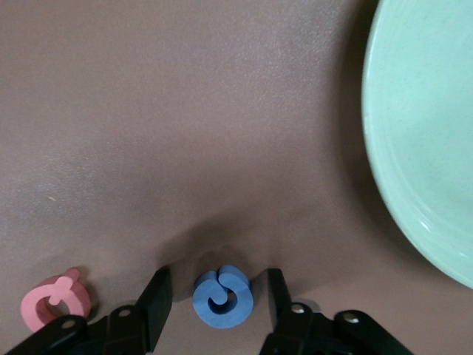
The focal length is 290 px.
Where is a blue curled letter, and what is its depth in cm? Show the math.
Position in the image: (222, 313)
Edge pixels: (212, 270), (233, 326)
Size in pixels = sqrt((233 - 212)**2 + (326 - 270)**2) = 60 px
Actual size ~ 3.2 cm
Depth = focal length * actual size / size in pixels = 290 * 3.2 / 60 = 15.5 cm
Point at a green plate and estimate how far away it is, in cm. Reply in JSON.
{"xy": [417, 75], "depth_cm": 13.0}
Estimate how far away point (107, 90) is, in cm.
13.3
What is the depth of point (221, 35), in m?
0.129
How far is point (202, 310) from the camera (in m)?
0.149
